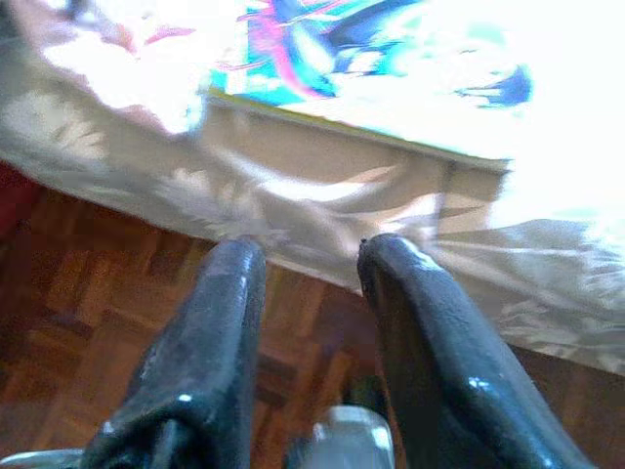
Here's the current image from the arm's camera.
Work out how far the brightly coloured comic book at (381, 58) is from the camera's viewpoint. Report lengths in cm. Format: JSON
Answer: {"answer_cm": 25.8}
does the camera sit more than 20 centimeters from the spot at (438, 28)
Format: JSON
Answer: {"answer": true}
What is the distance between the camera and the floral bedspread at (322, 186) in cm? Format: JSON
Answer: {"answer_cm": 29.2}
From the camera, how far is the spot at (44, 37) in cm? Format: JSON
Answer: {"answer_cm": 28.1}
